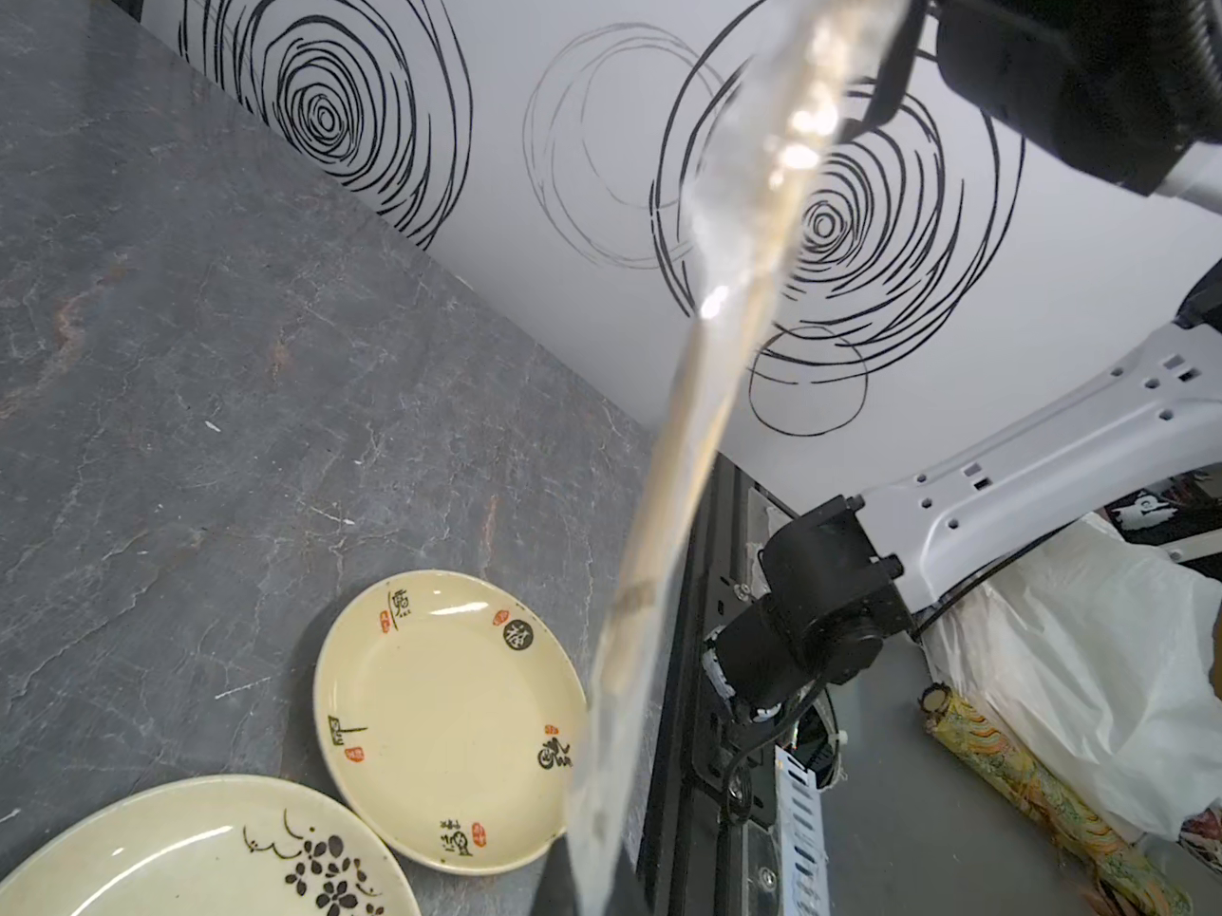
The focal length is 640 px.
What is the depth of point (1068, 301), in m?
0.579
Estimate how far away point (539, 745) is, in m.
0.346
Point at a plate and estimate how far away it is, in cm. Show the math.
Location: (452, 714)
Endpoints: (418, 861), (472, 577)
Size in pixels = sqrt((472 - 418)^2 + (861 - 577)^2) = 289 px
Physical size: about 14.4 cm
Distance = focal length * physical size / size in pixels = 640 * 14.4 / 289 = 31.9 cm
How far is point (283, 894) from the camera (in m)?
0.242
